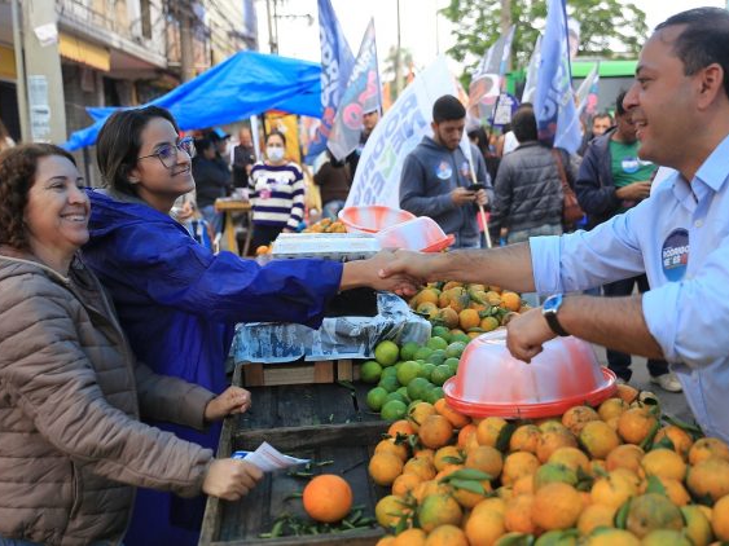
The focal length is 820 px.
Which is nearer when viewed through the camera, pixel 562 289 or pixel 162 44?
pixel 562 289

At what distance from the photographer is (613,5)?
38.7 metres

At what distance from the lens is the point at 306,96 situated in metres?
14.3

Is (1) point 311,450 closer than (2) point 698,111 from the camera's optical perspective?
No

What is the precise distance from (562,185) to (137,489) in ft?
19.1

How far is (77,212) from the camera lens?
8.12 feet

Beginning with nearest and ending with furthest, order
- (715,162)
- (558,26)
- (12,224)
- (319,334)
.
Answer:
(715,162)
(12,224)
(319,334)
(558,26)

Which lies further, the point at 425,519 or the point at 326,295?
the point at 326,295

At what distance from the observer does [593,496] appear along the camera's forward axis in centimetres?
170

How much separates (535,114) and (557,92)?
0.34 meters

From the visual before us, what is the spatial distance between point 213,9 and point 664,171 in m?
41.2

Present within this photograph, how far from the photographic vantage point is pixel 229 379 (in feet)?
12.6

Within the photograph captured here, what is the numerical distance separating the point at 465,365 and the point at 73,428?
112 centimetres

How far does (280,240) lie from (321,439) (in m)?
1.52

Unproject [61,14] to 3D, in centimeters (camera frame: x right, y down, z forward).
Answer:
(-674, -576, 1872)

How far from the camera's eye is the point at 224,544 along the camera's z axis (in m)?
1.98

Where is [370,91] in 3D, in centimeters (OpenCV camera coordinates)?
(8, -204, 920)

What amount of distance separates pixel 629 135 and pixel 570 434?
16.6 feet

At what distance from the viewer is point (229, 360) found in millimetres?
3801

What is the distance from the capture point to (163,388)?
2.80 metres

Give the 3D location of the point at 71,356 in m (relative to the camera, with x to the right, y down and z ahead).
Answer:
(-0.78, 0.22, 2.23)

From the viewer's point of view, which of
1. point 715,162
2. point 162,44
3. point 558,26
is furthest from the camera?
point 162,44

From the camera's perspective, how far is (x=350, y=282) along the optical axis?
292 cm
